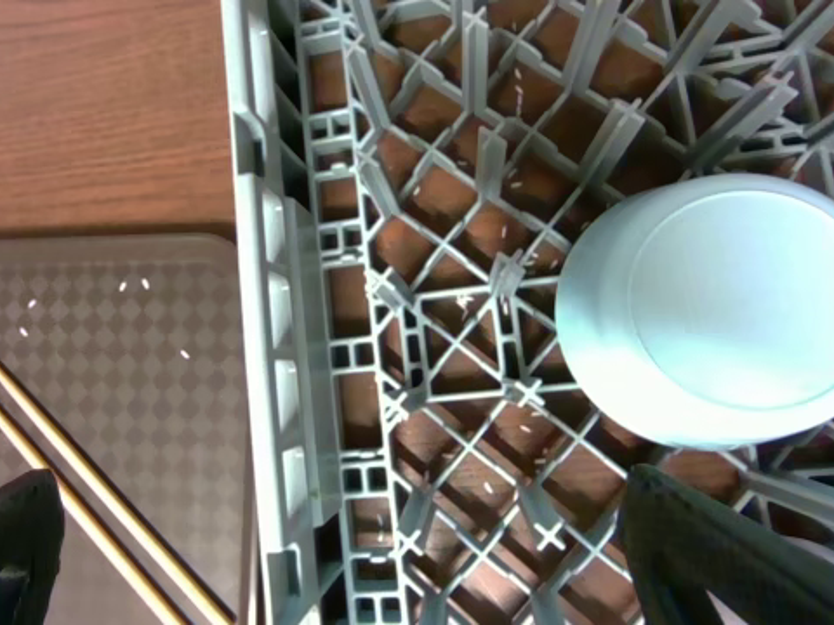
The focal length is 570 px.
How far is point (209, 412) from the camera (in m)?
0.339
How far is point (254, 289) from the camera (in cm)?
23.9
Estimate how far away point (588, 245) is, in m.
0.240
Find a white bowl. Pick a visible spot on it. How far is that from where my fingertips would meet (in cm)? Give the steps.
Where the fingertips would meet: at (342, 516), depth ≈ 9.5 cm
White bowl: at (725, 309), depth ≈ 20.2 cm
Forward = object depth - fingertip depth = 20.2 - 9.5 = 10.7 cm
Right of the fingertips ≈ 13.8 cm
Down from the fingertips ≈ -3.5 cm
Straight-line distance = sqrt(forward^2 + right^2 + down^2) = sqrt(10.7^2 + 13.8^2 + (-3.5)^2) = 17.8 cm
